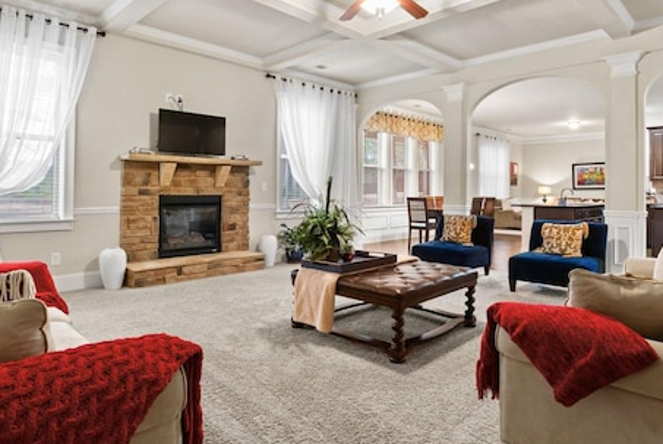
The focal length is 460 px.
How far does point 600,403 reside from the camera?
1.43m

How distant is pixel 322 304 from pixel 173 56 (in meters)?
3.83

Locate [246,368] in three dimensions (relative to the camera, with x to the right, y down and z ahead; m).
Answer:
(-0.49, 0.85, 2.73)

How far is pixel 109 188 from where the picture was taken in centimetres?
507

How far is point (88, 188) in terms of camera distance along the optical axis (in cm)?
494

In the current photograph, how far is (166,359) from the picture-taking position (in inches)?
47.9

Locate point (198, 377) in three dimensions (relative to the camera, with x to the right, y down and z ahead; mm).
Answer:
(-377, 441, 1346)

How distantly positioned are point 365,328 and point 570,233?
2.34 m

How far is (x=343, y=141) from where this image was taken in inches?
279

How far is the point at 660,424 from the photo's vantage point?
4.34ft

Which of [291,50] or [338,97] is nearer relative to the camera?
[291,50]

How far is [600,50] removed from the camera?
467cm

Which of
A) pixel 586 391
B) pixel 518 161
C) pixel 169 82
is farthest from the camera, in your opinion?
pixel 518 161

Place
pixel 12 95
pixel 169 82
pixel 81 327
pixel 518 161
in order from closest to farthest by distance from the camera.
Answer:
pixel 81 327 < pixel 12 95 < pixel 169 82 < pixel 518 161

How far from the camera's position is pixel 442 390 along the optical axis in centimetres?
241

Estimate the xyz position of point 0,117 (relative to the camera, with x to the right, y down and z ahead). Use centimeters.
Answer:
(-298, -95, 427)

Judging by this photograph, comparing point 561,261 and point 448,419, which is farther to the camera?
point 561,261

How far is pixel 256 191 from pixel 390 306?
3.88 meters

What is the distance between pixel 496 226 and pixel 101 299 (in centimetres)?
993

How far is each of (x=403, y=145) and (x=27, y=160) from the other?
6971mm

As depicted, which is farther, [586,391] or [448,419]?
[448,419]

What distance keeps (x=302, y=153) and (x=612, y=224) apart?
13.3 feet

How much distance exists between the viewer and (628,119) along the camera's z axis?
4543 millimetres
